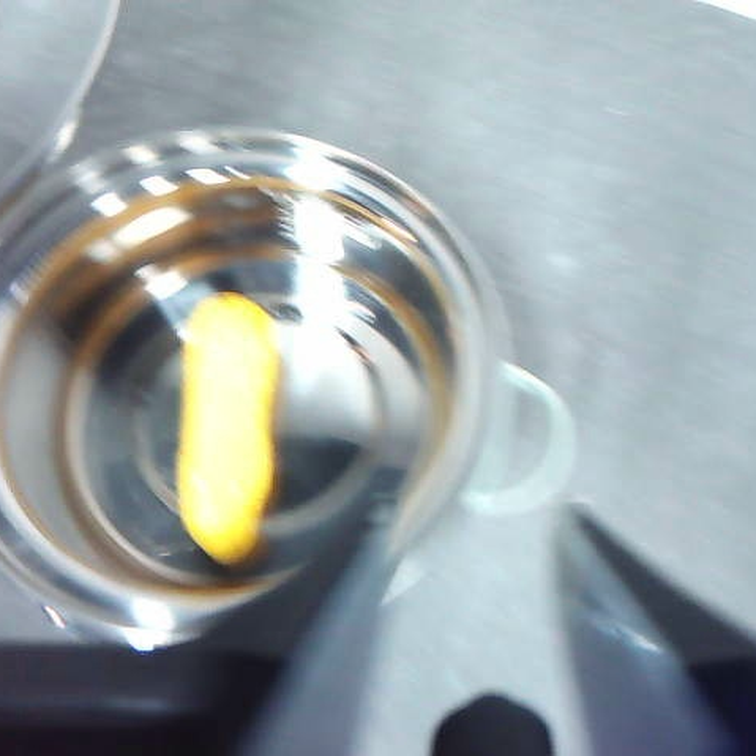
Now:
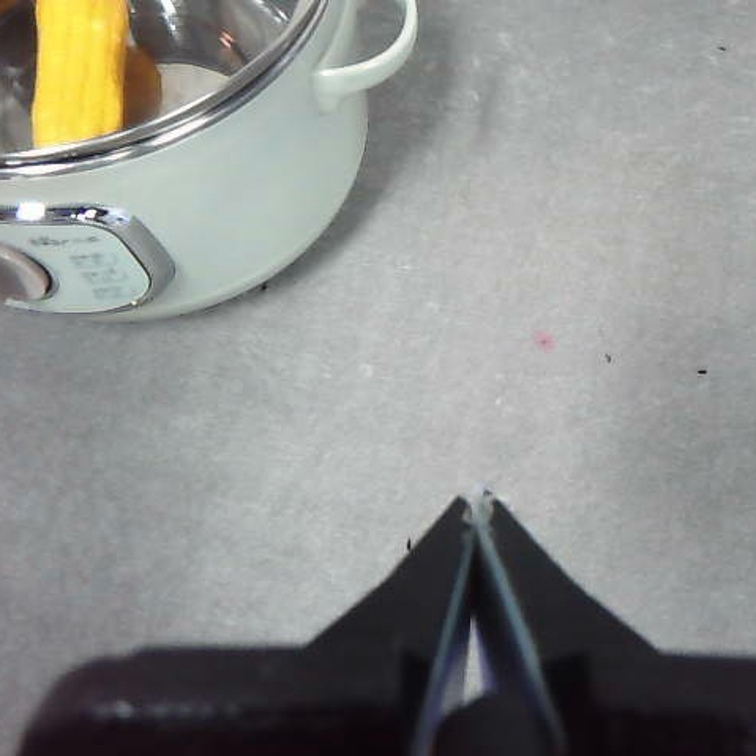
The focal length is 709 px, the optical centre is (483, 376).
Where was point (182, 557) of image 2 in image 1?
out of view
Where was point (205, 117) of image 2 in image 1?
hidden
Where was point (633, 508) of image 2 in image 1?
out of view
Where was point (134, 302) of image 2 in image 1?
hidden
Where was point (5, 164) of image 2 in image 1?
hidden
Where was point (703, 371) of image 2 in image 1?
out of view
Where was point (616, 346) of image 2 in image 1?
hidden
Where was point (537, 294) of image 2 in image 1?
hidden
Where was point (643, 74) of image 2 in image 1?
[732, 361]
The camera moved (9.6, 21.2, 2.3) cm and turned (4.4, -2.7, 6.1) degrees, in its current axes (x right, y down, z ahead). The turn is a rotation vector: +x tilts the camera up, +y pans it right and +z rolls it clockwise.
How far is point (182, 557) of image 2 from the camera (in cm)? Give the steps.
Match in image 1: out of view, so can't triangulate
Depth by eye ~ 34.2 cm
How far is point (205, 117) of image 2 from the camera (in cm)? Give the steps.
Match in image 1: hidden, so can't triangulate
Depth by eye ~ 27.3 cm
